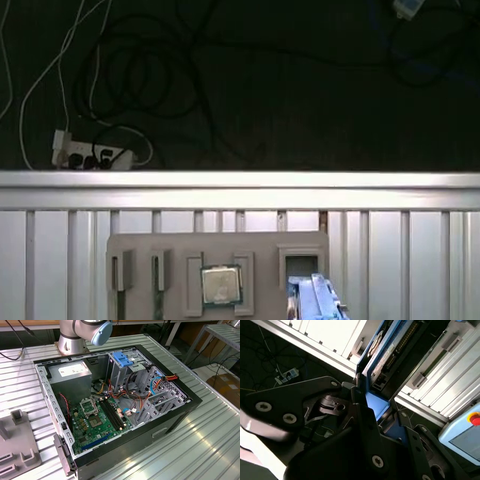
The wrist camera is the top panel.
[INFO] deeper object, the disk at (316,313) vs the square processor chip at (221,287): square processor chip
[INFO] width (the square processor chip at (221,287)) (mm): 34
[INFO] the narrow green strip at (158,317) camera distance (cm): 38.2
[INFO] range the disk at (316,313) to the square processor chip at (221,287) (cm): 22.3
